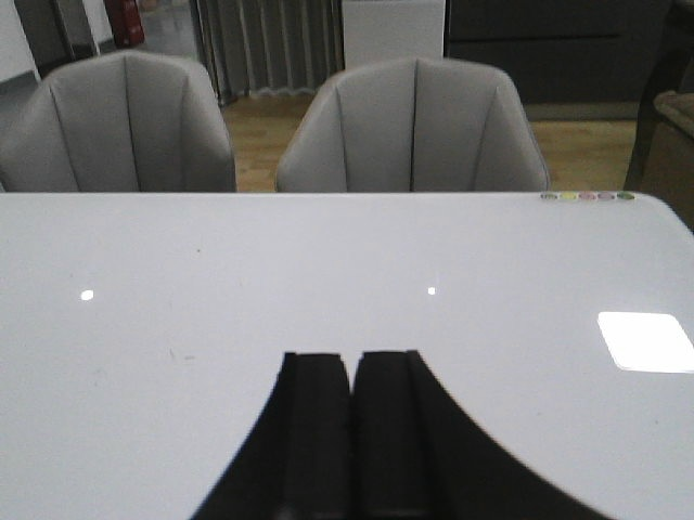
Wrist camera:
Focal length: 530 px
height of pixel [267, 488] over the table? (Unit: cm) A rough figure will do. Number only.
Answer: 33
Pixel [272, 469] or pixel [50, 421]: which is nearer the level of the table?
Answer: pixel [50, 421]
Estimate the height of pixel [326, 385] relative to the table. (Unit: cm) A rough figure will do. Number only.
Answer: 32
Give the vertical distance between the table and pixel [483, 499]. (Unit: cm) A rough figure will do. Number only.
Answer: 33
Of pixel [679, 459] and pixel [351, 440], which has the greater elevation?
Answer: pixel [351, 440]
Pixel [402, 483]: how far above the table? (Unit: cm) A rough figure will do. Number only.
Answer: 32
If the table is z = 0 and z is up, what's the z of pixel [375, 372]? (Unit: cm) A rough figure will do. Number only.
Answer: 32
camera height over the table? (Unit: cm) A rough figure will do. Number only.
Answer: 39
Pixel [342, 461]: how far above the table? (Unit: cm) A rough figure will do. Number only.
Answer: 32
